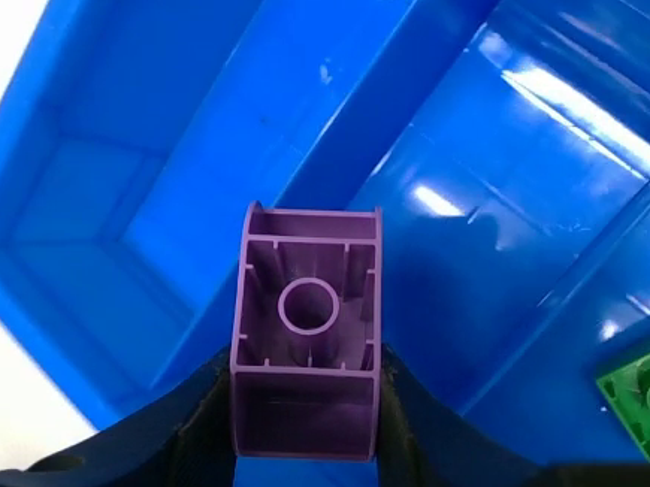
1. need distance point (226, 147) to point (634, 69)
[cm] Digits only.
15.6
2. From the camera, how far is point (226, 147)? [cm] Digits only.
25.4
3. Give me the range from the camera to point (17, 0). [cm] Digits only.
30.2
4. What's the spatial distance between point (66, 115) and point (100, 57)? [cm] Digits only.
2.3
